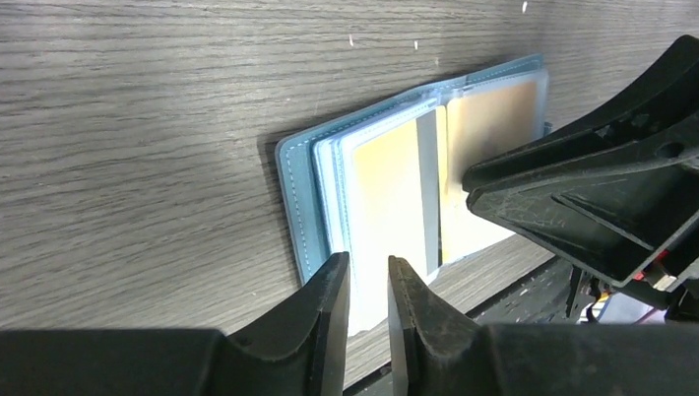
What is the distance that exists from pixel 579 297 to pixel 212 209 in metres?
0.398

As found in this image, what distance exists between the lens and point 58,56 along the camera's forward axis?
0.107 m

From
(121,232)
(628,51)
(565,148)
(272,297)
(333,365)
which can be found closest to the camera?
(333,365)

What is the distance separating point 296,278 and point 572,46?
0.725 ft

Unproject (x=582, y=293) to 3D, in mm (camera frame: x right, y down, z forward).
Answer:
(237, 96, 414)

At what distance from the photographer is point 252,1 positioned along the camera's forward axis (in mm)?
132

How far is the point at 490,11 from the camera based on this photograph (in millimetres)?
201

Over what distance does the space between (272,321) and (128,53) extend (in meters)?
0.082

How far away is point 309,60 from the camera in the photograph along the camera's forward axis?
150 millimetres

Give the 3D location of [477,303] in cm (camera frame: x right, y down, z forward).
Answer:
(9.1, 7.5, 29.4)

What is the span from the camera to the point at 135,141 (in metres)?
0.124

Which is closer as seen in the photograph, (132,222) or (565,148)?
(132,222)

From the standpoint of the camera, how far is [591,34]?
0.270 metres

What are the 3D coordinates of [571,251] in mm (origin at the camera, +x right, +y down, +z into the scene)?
(102, 25, 189)

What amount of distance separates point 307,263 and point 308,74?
0.237 feet

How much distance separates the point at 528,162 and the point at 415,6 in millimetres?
88

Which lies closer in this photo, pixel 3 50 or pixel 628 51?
pixel 3 50

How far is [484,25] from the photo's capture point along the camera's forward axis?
201 millimetres

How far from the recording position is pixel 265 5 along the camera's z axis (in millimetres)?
135

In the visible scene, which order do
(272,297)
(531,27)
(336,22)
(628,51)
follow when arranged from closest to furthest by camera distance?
(336,22) < (272,297) < (531,27) < (628,51)

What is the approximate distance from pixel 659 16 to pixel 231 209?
1.225 ft

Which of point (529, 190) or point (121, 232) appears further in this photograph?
point (529, 190)

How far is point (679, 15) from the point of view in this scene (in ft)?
1.175
